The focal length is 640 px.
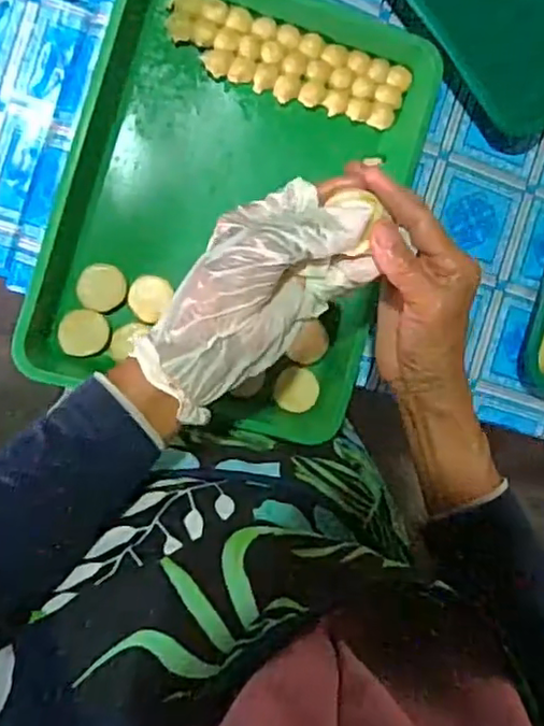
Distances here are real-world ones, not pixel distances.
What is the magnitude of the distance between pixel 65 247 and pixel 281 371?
210mm

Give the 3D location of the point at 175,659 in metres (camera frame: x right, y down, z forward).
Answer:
(-0.034, 0.104, 0.246)

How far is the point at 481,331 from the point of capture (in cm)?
60.1

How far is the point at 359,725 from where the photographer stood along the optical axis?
0.716 ft

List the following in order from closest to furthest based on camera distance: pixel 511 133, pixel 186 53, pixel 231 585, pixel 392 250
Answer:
pixel 231 585, pixel 392 250, pixel 186 53, pixel 511 133

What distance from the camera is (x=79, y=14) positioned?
1.753 ft

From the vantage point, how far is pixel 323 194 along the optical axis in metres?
0.39

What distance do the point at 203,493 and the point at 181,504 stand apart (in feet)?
0.06

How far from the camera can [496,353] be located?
60.3 centimetres

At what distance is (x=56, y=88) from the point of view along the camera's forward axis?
0.55 m

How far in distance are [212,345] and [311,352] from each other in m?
0.21

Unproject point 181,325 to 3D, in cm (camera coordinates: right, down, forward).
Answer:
(-5.1, -2.3, 36.8)

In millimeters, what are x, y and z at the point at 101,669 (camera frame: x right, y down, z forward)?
(-57, 102, 236)

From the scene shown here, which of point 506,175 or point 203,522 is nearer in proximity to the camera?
point 203,522

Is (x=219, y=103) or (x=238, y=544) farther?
(x=219, y=103)

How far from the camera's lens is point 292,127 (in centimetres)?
53.6

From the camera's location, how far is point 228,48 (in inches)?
20.16

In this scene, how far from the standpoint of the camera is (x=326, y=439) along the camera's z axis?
1.809ft

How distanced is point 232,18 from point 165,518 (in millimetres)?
395

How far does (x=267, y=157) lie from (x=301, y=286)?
191 mm

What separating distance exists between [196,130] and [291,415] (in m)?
0.26

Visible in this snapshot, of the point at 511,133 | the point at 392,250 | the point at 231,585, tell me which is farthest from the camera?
the point at 511,133

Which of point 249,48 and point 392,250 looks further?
point 249,48
